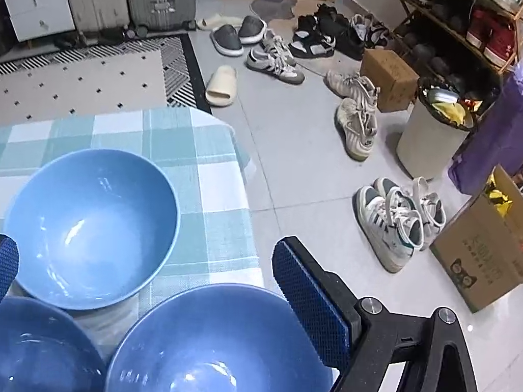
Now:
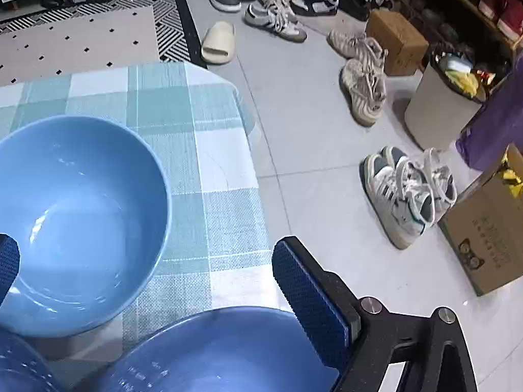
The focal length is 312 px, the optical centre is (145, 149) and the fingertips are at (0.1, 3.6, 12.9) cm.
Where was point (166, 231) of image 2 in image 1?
[173, 241]
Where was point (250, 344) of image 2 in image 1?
[242, 324]
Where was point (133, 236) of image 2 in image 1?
[147, 245]
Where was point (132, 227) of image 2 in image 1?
[146, 238]
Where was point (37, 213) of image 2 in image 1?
[68, 227]
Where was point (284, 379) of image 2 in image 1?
[276, 356]
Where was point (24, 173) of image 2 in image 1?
[61, 193]
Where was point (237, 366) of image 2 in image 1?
[230, 343]
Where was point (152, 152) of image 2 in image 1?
[166, 178]
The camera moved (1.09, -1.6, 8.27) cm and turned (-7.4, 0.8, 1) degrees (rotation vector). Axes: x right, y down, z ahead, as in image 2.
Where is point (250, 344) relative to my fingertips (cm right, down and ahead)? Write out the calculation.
In image 1: (242, 324)
Lens distortion: too large to triangulate
Depth: about 17.8 cm
Right of the camera: about 7.3 cm
Down from the camera: about 13.6 cm
Offset = (right, down, depth) - fingertips = (7.3, 13.6, 17.8) - (0.1, 3.6, 12.9) = (7.2, 10.0, 4.9) cm
Between the fingers? no
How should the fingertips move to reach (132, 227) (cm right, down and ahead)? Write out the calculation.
In image 1: (146, 238)
Lens distortion: small
Corrected for the turn = (146, 238) rotated by (7.4, -0.8, -1) degrees = (143, 196)
Disparity in y = 196 - 227 = -31 px
Pixels from centre = 196 - 149 = 47 px
Depth = (focal length * move down - pixels from centre * move ahead) / disparity = (312 * (-1.6) - 47 * 8.27) / (-31) = (-499.2 - 388.69) / (-31) = -887.89 / (-31) = 28.6 cm
Right of the camera: about -1.3 cm
Down from the camera: about 7.3 cm
Offset = (right, down, depth) - fingertips = (-1.3, 7.3, 28.6) - (0.1, 3.6, 12.9) = (-1.4, 3.7, 15.7) cm
Between the fingers? no
